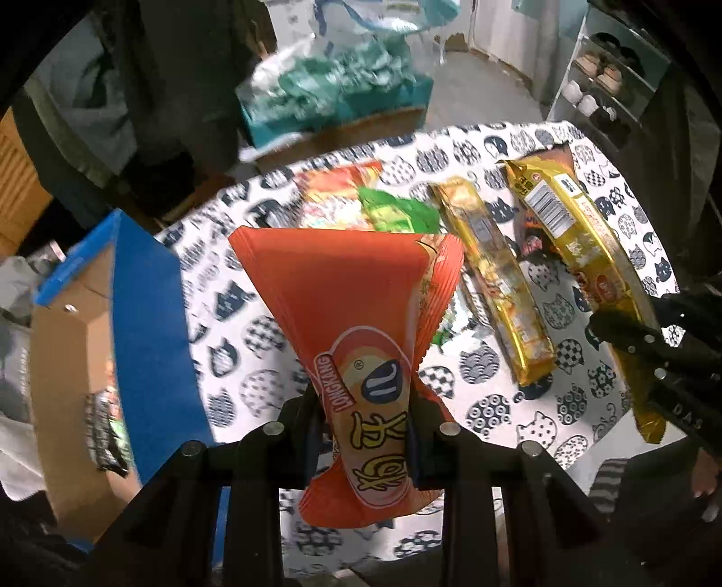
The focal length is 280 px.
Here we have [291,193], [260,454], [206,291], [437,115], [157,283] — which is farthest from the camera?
[437,115]

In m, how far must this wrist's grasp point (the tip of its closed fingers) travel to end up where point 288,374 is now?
0.106

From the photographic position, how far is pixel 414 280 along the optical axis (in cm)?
9.3

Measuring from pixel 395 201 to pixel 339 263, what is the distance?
16.1 centimetres

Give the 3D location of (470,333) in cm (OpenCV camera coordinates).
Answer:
(10.1, 2.7, 23.6)

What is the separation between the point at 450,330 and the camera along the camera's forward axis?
217 millimetres

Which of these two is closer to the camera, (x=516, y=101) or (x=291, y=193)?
(x=291, y=193)

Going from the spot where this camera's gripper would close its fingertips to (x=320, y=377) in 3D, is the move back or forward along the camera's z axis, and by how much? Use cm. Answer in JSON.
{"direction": "back", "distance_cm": 4.7}

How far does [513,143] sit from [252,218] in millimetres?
352

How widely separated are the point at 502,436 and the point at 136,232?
37.8 cm

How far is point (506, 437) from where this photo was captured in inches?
7.58

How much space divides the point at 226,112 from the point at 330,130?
0.181 metres

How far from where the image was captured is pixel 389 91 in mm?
366

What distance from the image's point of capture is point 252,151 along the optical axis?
1.279 ft

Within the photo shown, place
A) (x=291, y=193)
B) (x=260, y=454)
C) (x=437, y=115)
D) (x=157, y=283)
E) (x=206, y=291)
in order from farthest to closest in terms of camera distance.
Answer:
(x=437, y=115) → (x=291, y=193) → (x=206, y=291) → (x=157, y=283) → (x=260, y=454)

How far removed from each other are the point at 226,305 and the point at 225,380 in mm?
68

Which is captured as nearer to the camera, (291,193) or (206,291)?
(206,291)

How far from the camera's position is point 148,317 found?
7.18 inches

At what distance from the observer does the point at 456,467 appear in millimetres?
60

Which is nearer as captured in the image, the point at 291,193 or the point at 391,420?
the point at 391,420

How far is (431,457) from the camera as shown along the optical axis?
0.226 feet

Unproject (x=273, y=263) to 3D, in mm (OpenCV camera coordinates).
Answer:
(-27, -13, 83)

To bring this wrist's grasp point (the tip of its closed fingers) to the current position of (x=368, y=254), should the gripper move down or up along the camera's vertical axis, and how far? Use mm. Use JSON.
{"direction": "up", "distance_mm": 51}

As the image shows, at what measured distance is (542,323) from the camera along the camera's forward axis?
0.205 metres

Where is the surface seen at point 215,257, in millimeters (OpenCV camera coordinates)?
(-143, -47, 248)

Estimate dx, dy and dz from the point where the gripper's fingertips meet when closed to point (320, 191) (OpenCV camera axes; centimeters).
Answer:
(-2.9, -12.0, 6.4)

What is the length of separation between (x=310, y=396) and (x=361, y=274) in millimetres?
46
